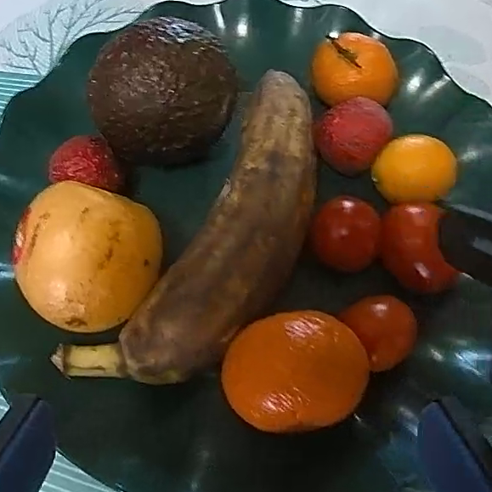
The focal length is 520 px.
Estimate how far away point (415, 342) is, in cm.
19.4
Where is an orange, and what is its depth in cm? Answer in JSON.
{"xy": [353, 67], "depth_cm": 21.6}
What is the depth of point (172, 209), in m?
0.22
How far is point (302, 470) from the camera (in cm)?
16.5
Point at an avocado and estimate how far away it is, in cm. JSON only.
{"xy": [162, 88], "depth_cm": 18.1}
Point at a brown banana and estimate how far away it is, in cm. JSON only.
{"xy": [234, 233], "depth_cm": 17.6}
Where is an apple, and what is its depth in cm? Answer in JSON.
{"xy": [86, 254], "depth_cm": 15.7}
